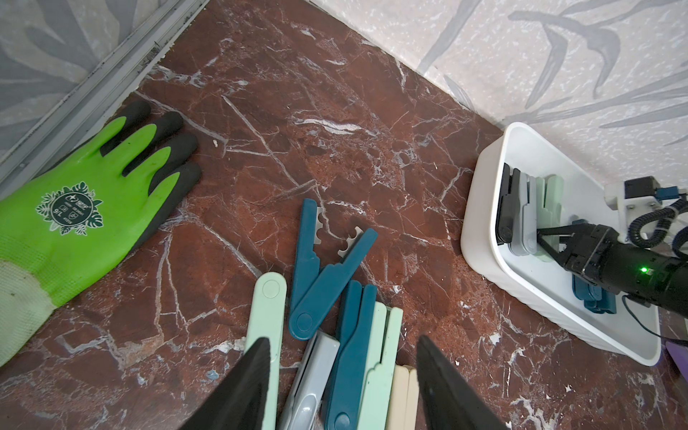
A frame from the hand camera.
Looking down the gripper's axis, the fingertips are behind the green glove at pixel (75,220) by 12 cm.
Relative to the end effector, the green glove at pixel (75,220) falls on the left.
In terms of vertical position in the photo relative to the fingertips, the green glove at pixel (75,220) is further up.
